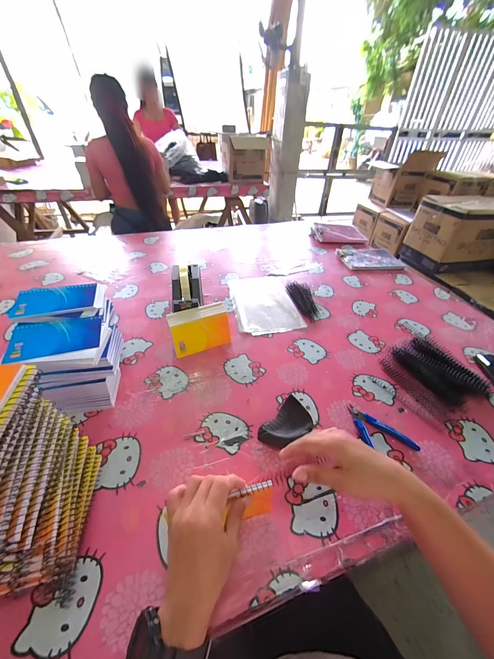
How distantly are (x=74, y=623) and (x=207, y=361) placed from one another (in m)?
0.398

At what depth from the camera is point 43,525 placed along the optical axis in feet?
0.843

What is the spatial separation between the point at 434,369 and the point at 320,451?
0.395 m

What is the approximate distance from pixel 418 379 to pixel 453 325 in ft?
0.905

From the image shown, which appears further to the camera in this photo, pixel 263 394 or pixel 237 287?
pixel 237 287

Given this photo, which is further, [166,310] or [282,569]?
[166,310]

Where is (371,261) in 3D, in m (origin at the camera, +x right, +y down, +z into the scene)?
(0.481, -0.261, 1.000)

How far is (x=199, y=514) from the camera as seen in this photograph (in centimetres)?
26.4

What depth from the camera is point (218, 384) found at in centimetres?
53.0

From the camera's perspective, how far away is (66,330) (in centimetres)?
43.3

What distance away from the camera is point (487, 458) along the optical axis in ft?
1.413

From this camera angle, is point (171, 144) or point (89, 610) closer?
point (89, 610)

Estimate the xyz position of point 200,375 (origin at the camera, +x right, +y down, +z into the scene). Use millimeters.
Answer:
(-98, 97, 546)

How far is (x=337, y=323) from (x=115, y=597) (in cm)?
65.0

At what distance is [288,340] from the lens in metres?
0.639

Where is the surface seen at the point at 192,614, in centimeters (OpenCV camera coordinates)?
(-4.9, 25.4, 23.2)

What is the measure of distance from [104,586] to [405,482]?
0.366m

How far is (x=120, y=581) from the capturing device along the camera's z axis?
310 mm

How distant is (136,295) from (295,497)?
65.1cm

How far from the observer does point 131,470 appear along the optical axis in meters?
0.402

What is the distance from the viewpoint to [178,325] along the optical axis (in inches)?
21.72

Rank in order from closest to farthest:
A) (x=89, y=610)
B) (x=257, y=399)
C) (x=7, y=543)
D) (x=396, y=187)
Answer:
1. (x=7, y=543)
2. (x=89, y=610)
3. (x=257, y=399)
4. (x=396, y=187)

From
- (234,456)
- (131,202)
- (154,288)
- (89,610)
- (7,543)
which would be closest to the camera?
(7,543)
